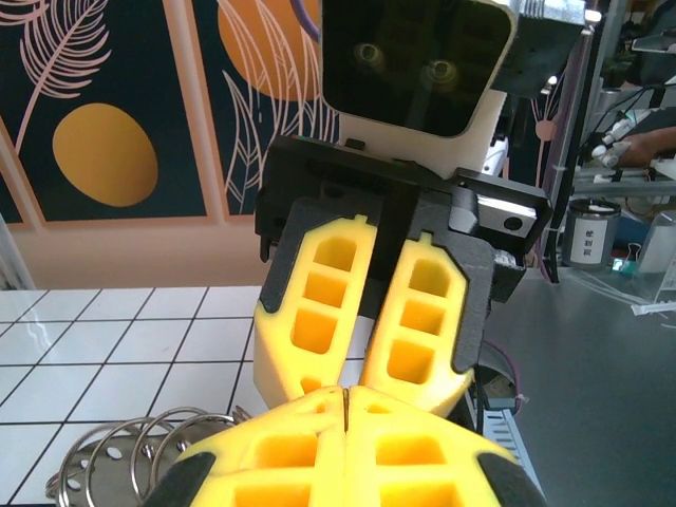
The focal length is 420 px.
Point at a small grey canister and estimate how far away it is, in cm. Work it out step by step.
Position in the image: (593, 219)
Opposite edges: (584, 268), (596, 199)
Apparent size = √((596 - 584)² + (268 - 199)²) = 70 px
Real size ≈ 12.4 cm
Depth = focal length × real size / apparent size = 420 × 12.4 / 70 = 74.4 cm
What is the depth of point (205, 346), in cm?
61.7
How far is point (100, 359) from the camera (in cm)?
60.0
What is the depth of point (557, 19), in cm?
8.7
